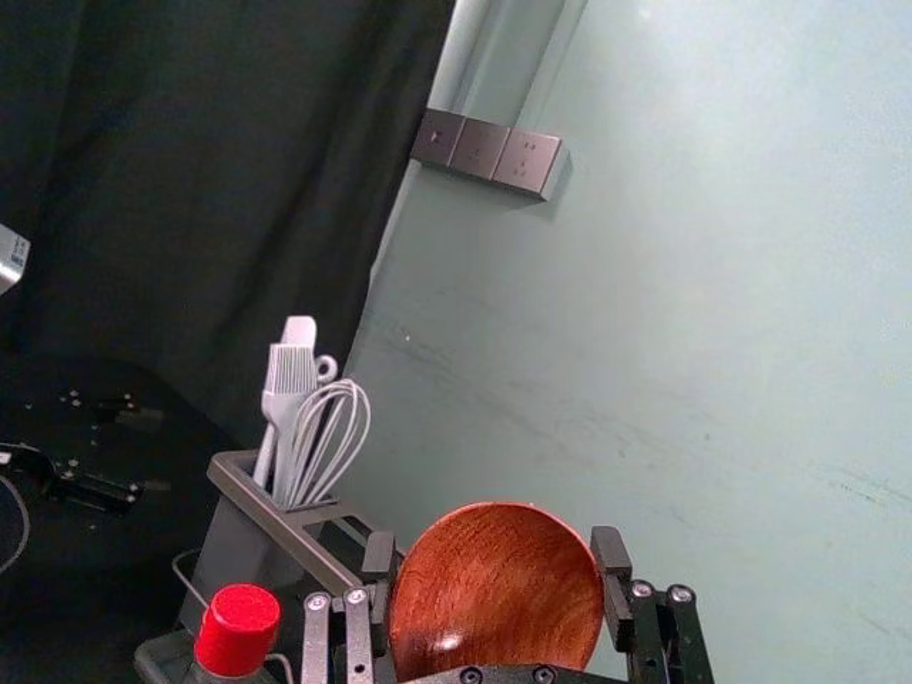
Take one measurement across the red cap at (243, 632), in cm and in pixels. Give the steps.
True size ≈ 3.0 cm
Endpoints: (202, 619), (272, 642)
Size in the image = sqrt((272 - 202)^2 + (642 - 619)^2) = 74 px
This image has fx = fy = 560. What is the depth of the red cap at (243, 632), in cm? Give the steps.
Depth = focal length * true size / size in the image = 560 * 3.0 / 74 = 22.7 cm
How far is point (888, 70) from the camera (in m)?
0.654
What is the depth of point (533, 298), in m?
0.870
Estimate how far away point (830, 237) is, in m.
0.677
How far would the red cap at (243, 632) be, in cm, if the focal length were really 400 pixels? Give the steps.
Depth = focal length * true size / size in the image = 400 * 3.0 / 74 = 16.2 cm
